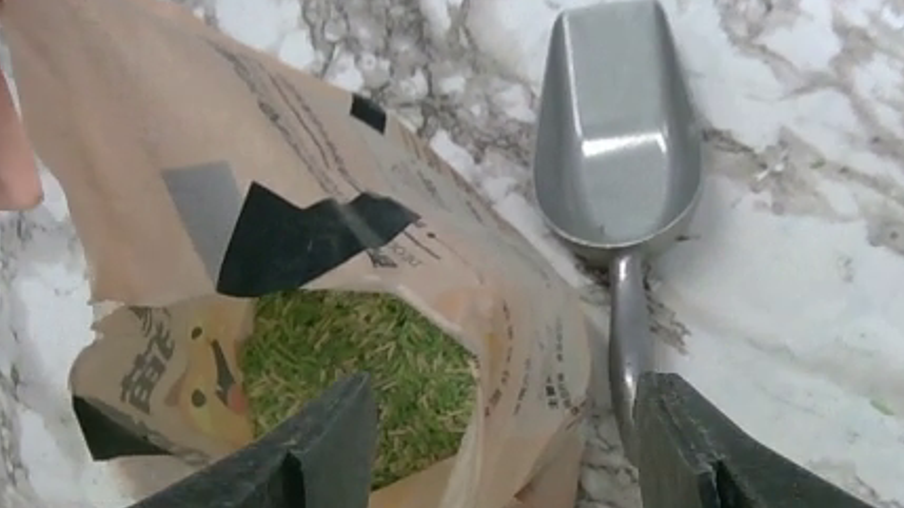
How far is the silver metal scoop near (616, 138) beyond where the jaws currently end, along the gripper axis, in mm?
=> 248mm forward.
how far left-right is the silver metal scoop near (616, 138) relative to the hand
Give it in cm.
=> About 4.8cm right.
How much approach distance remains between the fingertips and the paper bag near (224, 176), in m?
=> 0.071m ahead.
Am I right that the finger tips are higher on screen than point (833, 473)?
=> Yes.
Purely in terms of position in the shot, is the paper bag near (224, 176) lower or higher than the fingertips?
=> In the shot, the paper bag near (224, 176) appears higher than the fingertips.
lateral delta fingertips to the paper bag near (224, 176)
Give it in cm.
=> For the paper bag near (224, 176): 7.1cm left.
